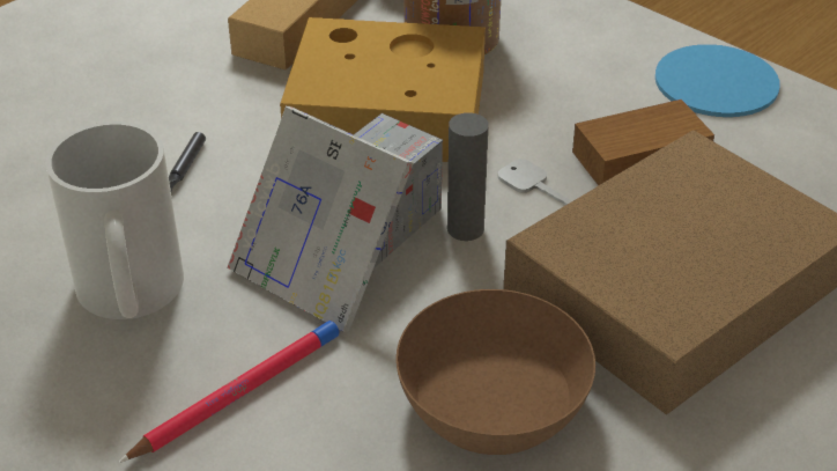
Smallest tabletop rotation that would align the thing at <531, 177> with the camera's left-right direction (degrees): 47
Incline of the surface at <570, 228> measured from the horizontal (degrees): 0
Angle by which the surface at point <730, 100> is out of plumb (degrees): 90
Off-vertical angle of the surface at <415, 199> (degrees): 0
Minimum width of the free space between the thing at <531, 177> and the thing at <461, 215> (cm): 4
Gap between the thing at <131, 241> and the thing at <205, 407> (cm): 6
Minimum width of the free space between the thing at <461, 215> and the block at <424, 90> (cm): 6
